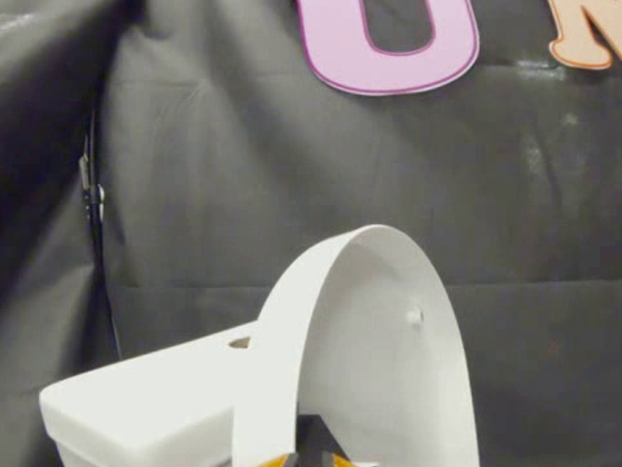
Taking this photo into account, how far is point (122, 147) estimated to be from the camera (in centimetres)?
64.3

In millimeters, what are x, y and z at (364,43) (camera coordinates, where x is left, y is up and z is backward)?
(-79, 337, -587)

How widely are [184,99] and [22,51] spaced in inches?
11.33

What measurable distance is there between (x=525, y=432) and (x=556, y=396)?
0.274 ft

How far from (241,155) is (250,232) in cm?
13.6

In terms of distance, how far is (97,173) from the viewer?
63.8 centimetres

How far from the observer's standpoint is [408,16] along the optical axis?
1.854 feet

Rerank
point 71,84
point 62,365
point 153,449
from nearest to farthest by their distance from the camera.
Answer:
point 153,449 → point 62,365 → point 71,84

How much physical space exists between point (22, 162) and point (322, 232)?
0.447 metres

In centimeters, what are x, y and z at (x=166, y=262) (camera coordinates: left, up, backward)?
(22.4, -4.7, -63.1)

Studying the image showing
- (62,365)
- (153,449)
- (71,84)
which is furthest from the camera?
(71,84)

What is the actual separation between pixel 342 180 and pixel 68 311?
44.4 centimetres

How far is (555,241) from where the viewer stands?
21.44 inches

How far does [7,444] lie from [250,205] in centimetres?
49.8

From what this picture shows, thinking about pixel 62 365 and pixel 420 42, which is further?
pixel 420 42

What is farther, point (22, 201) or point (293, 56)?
point (293, 56)

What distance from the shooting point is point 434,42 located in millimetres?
557

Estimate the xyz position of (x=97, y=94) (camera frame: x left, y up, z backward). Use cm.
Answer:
(36.6, 29.3, -64.0)

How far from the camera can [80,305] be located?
1.784ft

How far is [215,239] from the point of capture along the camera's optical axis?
24.64 inches

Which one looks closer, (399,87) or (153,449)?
(153,449)

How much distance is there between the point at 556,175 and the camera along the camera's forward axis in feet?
1.764

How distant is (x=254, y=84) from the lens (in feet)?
2.064
